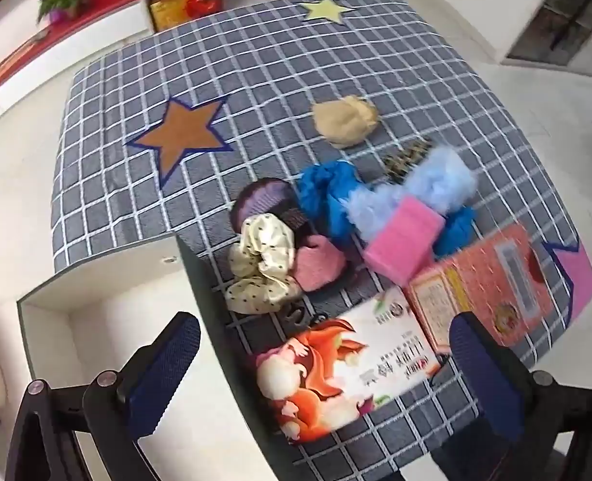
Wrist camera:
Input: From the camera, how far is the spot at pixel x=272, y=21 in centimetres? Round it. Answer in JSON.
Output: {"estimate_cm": 45}
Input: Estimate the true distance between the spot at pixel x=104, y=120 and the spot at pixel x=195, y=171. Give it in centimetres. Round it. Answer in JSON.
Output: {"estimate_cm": 21}
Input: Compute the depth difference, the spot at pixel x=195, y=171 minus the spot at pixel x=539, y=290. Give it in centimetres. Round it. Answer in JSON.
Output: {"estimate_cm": 19}
